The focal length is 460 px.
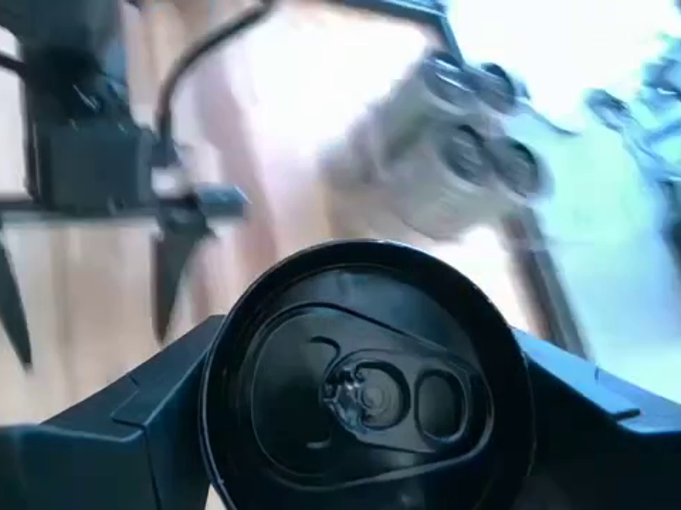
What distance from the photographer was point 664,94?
2.93m

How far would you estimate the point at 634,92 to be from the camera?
299.2cm

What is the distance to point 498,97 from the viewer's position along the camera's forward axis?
408 millimetres

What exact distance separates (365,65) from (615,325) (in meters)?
2.02

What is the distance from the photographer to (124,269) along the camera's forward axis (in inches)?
14.02

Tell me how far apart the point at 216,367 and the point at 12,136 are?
1.242 ft

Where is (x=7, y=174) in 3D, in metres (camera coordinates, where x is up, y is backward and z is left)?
(0.062, -0.336, 0.258)

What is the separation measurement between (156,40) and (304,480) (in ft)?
1.58

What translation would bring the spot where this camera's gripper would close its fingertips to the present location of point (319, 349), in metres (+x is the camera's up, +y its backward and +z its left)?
(0.002, 0.028, 0.006)

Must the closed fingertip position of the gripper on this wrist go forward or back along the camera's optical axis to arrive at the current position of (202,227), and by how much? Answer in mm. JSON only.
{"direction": "forward", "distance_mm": 167}

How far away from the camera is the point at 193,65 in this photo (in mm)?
457

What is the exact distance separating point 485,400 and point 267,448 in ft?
0.12

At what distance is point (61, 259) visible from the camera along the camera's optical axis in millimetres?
335

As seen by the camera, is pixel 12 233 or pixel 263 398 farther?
pixel 12 233

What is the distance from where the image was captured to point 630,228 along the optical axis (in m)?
2.44

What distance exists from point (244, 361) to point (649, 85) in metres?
3.70

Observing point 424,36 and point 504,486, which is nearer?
point 504,486

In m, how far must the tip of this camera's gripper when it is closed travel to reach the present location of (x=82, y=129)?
0.18

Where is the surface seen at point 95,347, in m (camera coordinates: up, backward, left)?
(-0.069, -0.327, 0.181)

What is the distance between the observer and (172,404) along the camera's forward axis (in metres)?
0.07

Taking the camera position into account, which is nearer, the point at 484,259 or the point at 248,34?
the point at 248,34

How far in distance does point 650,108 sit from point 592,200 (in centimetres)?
111.5

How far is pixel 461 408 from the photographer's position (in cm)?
8.0

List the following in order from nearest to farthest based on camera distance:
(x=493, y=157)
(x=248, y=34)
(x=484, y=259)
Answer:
1. (x=493, y=157)
2. (x=248, y=34)
3. (x=484, y=259)

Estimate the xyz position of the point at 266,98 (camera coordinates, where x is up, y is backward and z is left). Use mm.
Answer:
(168, -489, 81)

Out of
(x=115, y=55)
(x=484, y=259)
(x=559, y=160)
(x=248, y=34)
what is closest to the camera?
(x=115, y=55)

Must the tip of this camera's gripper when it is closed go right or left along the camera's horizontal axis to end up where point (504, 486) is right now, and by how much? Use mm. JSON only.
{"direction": "right", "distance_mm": 24}
